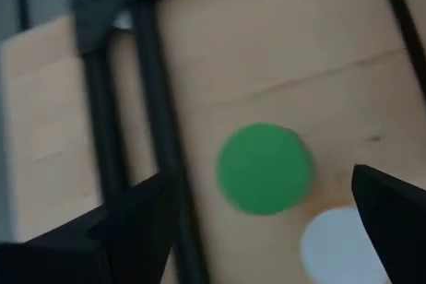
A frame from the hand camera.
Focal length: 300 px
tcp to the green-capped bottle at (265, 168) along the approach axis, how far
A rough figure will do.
0.03 meters

